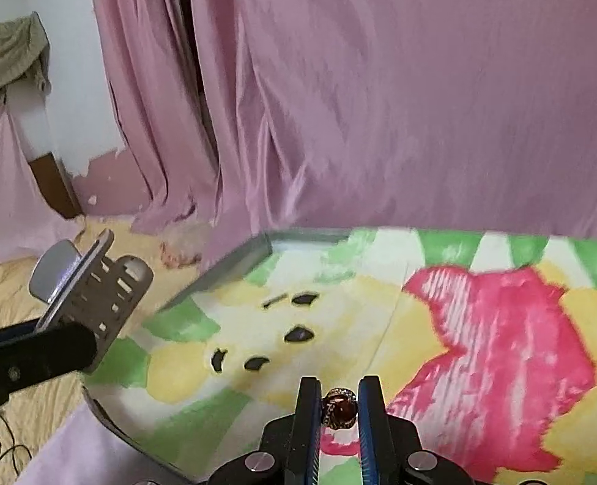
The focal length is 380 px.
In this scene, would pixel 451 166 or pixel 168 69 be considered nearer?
pixel 451 166

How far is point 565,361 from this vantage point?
0.186 meters

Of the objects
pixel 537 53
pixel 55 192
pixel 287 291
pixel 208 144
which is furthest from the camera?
pixel 55 192

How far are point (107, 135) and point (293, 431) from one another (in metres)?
2.010

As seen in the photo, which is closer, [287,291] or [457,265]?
[457,265]

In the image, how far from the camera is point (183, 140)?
1411mm

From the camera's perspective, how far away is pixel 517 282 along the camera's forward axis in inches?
9.90

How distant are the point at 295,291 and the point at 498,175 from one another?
0.689 m

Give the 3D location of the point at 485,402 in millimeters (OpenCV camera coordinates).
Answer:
(106, 89, 179)

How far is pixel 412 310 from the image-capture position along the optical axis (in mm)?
270

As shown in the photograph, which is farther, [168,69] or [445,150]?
[168,69]

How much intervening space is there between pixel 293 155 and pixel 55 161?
6.761 feet

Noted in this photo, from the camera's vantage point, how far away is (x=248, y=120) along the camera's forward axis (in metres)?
0.965

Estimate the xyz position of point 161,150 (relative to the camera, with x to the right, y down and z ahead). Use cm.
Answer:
(-61.9, -42.4, 158.7)

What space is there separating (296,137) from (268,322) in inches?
27.87

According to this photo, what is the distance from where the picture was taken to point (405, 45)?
30.51 inches

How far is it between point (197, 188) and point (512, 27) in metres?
1.270

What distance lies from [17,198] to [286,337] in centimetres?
229.0

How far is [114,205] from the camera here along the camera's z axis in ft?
6.579

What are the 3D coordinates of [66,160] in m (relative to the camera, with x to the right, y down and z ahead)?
(-1.515, -0.579, 2.082)

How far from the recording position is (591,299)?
8.37 inches

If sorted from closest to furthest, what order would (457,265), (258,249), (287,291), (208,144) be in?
(457,265), (287,291), (258,249), (208,144)

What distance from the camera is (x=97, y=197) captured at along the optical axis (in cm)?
208.1
